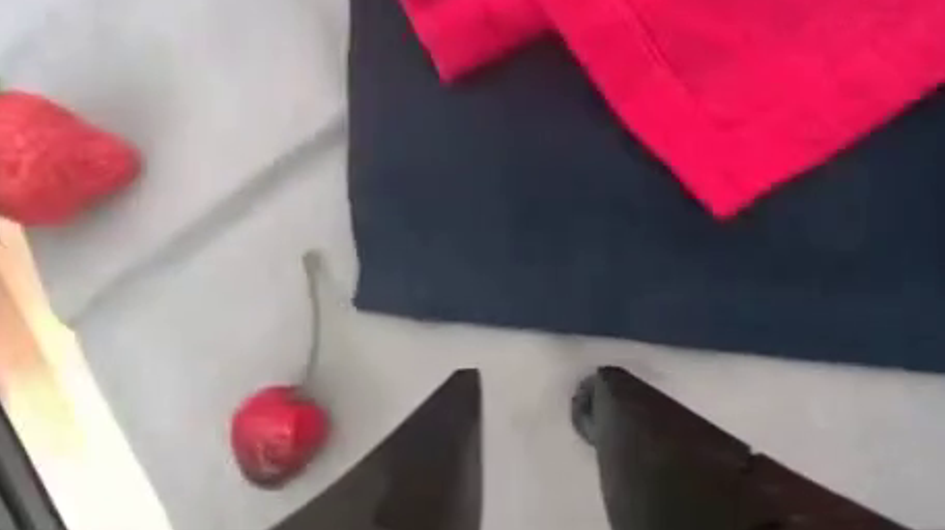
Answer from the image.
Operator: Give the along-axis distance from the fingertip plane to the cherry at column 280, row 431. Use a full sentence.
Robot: The axial distance from the jaws to the cherry at column 280, row 431 is 3.3cm.
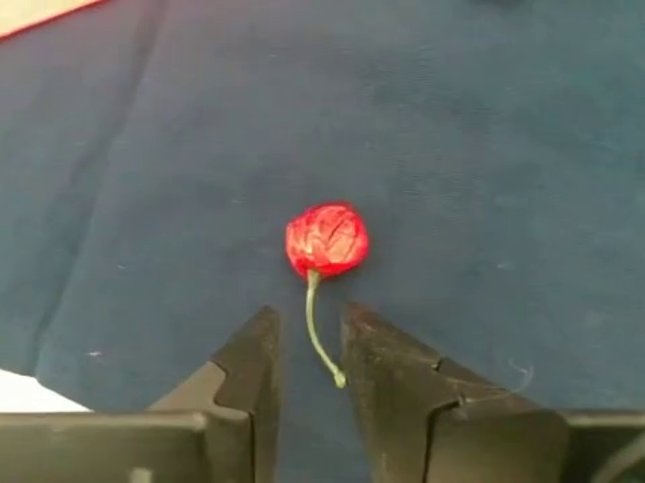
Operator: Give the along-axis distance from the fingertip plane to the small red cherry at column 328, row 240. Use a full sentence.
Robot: The axial distance from the jaws to the small red cherry at column 328, row 240 is 1.0cm.
